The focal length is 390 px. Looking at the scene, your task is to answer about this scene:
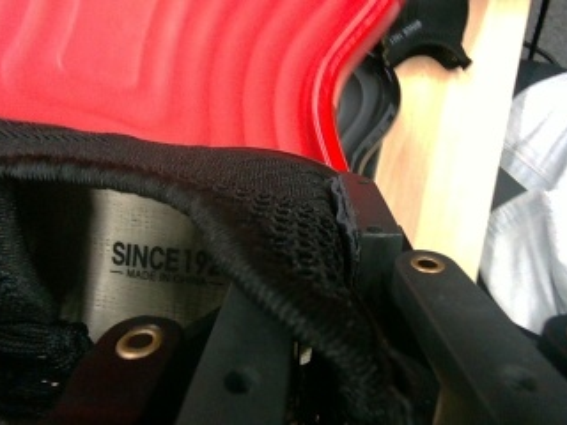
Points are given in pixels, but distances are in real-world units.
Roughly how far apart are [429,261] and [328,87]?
168 millimetres

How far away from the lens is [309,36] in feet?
0.728

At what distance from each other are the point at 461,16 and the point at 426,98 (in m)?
0.106

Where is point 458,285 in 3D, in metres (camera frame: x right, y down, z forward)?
(0.033, 0.014, 0.071)

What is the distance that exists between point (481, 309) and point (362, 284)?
2.6cm

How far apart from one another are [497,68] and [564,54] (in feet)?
2.617

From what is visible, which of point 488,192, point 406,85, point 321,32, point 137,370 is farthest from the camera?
point 406,85

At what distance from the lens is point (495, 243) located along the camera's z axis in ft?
1.663

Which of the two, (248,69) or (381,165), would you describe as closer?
(248,69)

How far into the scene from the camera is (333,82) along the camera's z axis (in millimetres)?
224

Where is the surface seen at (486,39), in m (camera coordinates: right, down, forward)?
(0.268, -0.228, 0.494)

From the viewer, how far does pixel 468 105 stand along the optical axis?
49.4 centimetres

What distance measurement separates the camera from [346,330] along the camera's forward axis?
67 millimetres

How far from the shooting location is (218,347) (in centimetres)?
6.1

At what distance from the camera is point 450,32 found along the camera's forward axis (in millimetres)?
474

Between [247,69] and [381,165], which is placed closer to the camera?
[247,69]

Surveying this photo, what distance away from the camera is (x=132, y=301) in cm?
12.8
